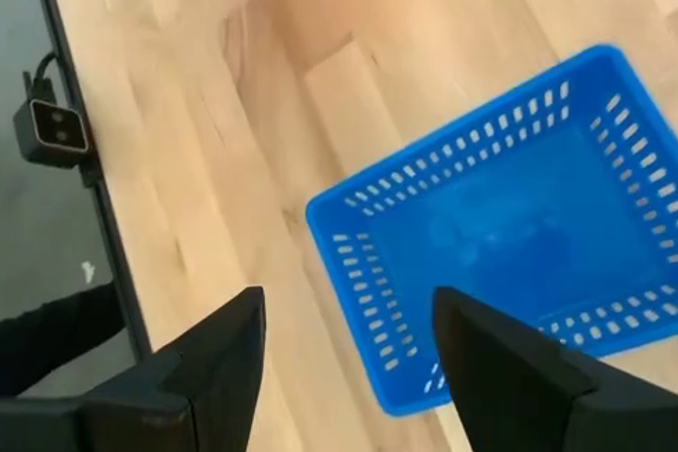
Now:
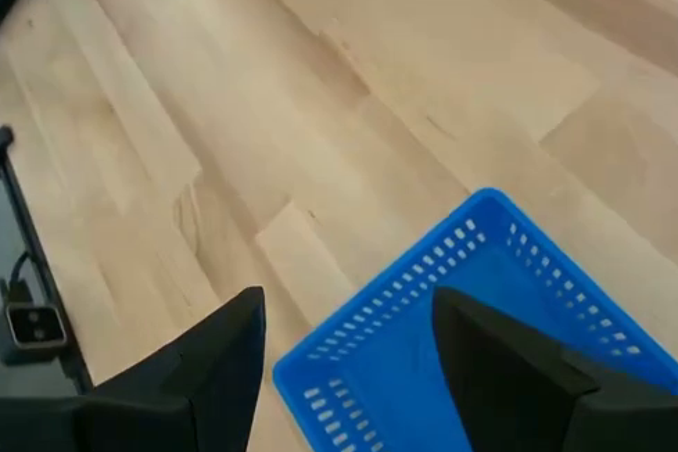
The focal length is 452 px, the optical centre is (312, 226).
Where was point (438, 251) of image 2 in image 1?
[518, 114]
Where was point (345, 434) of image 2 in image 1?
[365, 284]
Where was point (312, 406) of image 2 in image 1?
[339, 250]
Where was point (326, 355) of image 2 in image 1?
[359, 206]
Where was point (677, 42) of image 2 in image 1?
out of view
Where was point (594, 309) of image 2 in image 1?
[677, 205]
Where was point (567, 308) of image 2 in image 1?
[637, 206]
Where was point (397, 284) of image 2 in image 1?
[460, 142]
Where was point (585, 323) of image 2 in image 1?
[652, 224]
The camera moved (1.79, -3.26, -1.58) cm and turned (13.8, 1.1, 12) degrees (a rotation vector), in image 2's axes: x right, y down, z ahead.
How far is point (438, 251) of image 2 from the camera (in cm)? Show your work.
In image 1: (518, 114)
Lens distortion: small
Without the rotation = (518, 114) rotated by (-13.8, -1.1, -12) degrees = (484, 188)
Parallax in y = 188 - 251 = -63 px
Pixels from centre = 188 - 226 = -38 px
Depth = (focal length * move down - pixels from centre * move ahead) / parallax = (452 * (-3.26) - (-38) * (-1.58)) / (-63) = (-1473.52 - 60.04) / (-63) = -1533.56 / (-63) = 24.3 cm
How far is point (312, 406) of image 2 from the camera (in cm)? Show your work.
In image 1: (339, 250)
Lens distortion: small
Without the rotation = (339, 250) rotated by (-13.8, -1.1, -12) degrees = (348, 356)
Parallax in y = 356 - 406 = -50 px
Pixels from centre = 356 - 226 = 130 px
Depth = (focal length * move down - pixels from centre * move ahead) / parallax = (452 * (-3.26) - 130 * (-1.58)) / (-50) = (-1473.52 - (-205.4)) / (-50) = -1268.12 / (-50) = 25.4 cm
